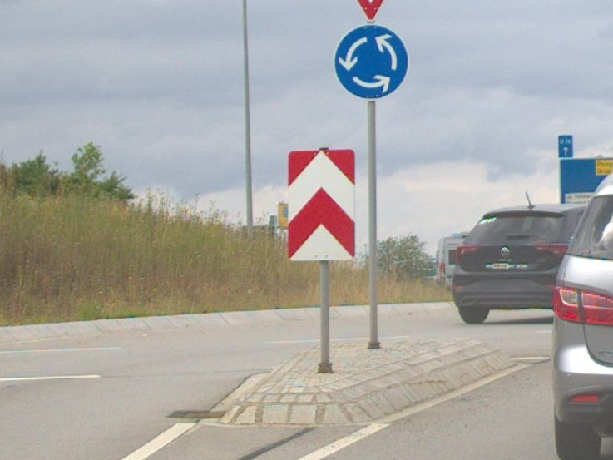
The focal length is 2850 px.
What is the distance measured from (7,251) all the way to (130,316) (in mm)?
7039

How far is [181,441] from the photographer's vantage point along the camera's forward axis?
17.7m

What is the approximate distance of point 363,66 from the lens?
22.1m

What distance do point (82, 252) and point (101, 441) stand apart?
2711 cm

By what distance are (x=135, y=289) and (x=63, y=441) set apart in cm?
2548

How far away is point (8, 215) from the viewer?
1767 inches

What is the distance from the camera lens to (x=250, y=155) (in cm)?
1940

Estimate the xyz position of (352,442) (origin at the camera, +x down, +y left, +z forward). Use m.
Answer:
(1.29, -0.28, 17.47)

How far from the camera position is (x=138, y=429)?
18.4 m

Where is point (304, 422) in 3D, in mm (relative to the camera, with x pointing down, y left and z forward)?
(1258, 10, 18710)

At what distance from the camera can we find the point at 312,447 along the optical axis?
17.2m

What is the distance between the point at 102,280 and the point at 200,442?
84.1 feet

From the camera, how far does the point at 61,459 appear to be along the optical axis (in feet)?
54.3

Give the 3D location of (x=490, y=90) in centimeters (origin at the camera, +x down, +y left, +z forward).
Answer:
(-108, -143, 2212)

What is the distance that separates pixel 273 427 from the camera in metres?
18.1

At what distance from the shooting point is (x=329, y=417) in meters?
18.0
